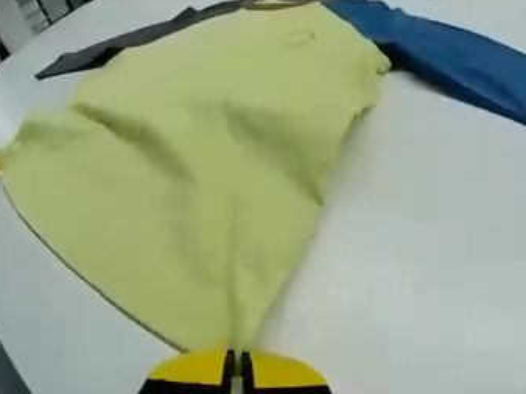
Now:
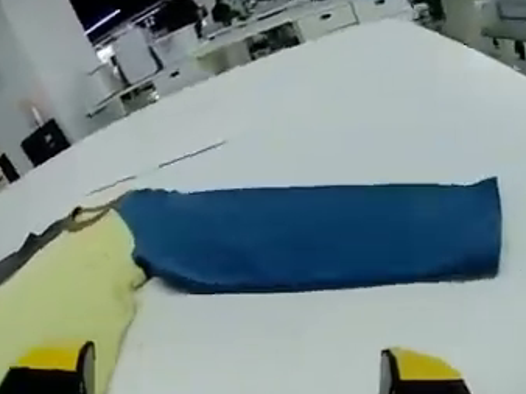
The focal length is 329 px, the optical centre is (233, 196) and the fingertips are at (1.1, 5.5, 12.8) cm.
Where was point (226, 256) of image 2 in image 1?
[487, 82]
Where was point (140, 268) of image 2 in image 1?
[385, 56]
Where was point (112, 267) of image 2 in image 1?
[331, 48]
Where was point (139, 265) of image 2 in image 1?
[383, 52]
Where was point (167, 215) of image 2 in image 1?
[399, 25]
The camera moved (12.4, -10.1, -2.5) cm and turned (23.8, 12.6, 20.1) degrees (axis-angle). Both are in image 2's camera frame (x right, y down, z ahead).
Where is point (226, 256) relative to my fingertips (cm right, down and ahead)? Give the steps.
In image 1: (487, 82)
Lens distortion: too large to triangulate
Depth ≈ 26.7 cm
Right of the camera = (x − centre x) × depth / focal length = (226 − 233) × 26.7 / 329 = -0.6 cm
Down from the camera = (y − centre y) × depth / focal length = (256 − 196) × 26.7 / 329 = 4.9 cm
Offset = (right, down, depth) − fingertips = (-0.6, 4.9, 26.7) − (1.1, 5.5, 12.8) = (-1.7, -0.6, 13.9) cm
Is that point where the fingertips would close? no
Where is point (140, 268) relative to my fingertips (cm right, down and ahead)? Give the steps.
In image 1: (385, 56)
Lens distortion: too large to triangulate
Depth ≈ 29.6 cm
Right of the camera ≈ -8.7 cm
Down from the camera ≈ 6.8 cm
Offset = (right, down, depth) − fingertips = (-8.7, 6.8, 29.6) − (1.1, 5.5, 12.8) = (-9.8, 1.3, 16.8) cm
Is that point where the fingertips would close? no
